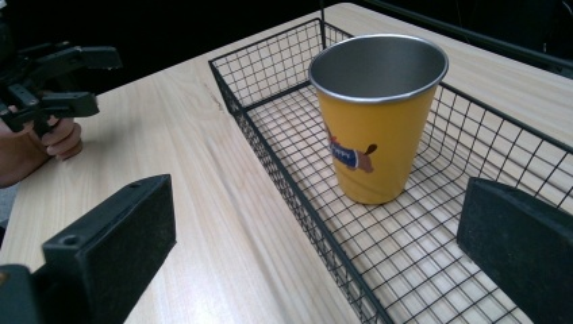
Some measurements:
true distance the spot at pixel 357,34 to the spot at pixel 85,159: 44.1 cm
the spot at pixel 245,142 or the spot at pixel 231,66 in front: The spot at pixel 245,142
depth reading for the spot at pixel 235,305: 21.2 cm
